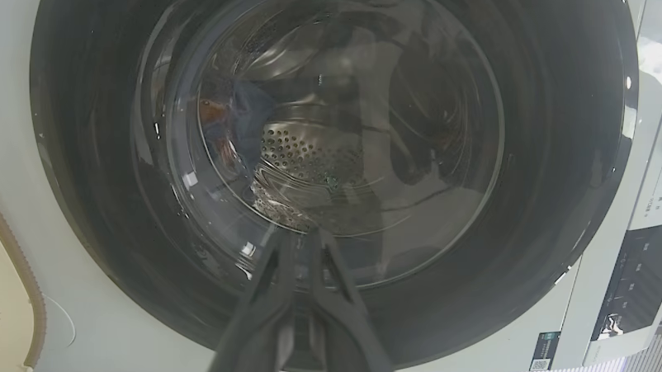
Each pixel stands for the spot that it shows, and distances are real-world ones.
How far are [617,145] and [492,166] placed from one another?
9.6 cm

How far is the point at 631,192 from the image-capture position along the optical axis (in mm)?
371

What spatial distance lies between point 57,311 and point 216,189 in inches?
10.17

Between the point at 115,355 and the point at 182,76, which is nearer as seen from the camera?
the point at 182,76

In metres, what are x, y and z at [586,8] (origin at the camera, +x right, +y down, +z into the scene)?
(0.188, -0.131, 0.305)

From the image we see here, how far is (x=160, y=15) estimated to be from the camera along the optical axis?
12.38 inches

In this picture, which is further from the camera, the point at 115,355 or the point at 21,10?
the point at 115,355

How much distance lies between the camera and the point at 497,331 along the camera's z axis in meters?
0.443

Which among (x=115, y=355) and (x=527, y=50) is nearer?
(x=527, y=50)

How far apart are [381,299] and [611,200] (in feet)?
0.765

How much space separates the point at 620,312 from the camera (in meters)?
0.425

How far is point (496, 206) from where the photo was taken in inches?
15.30

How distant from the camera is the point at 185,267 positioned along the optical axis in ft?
1.329

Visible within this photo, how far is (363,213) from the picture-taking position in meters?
0.438

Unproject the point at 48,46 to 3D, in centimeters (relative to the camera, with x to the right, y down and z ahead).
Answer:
(-23.5, -11.7, 32.3)

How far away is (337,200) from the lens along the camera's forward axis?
43.7 cm

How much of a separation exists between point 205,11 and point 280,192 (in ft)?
0.630

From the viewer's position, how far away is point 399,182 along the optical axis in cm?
42.2

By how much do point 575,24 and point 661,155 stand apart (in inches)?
5.89

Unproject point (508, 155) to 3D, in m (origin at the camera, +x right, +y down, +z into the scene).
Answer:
(0.158, -0.027, 0.368)

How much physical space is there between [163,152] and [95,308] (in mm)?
224
